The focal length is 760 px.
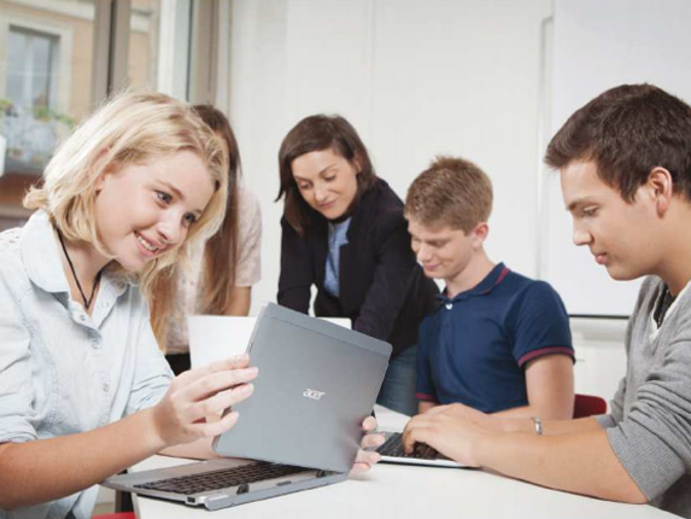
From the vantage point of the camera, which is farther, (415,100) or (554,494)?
(415,100)

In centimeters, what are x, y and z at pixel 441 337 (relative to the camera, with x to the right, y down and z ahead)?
(25, 20, 199)

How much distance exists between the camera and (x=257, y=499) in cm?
91

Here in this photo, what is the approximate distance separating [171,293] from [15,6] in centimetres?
187

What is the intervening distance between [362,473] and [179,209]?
480 millimetres

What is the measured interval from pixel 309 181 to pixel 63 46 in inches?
67.9

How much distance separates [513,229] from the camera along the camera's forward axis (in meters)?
3.28

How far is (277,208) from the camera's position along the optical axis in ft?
11.5

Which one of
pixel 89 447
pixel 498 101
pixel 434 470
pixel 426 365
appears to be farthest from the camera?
pixel 498 101

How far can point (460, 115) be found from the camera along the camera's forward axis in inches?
136

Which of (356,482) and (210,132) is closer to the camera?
(356,482)

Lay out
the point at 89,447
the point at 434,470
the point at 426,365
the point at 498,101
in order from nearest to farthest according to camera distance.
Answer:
the point at 89,447, the point at 434,470, the point at 426,365, the point at 498,101

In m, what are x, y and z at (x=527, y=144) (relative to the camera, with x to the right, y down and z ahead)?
(0.78, -0.49, 3.28)

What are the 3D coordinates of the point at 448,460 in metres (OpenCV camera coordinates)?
(0.15, 0.30, 1.15)

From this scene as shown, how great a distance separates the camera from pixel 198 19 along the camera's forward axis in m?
3.63

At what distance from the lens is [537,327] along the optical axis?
70.6 inches

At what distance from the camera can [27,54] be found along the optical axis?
125 inches

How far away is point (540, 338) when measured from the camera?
1783mm

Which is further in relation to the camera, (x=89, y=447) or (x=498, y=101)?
(x=498, y=101)

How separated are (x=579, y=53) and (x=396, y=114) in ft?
2.94

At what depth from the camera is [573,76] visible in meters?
2.98

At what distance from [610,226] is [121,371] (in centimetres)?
79

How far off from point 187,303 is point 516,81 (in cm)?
189
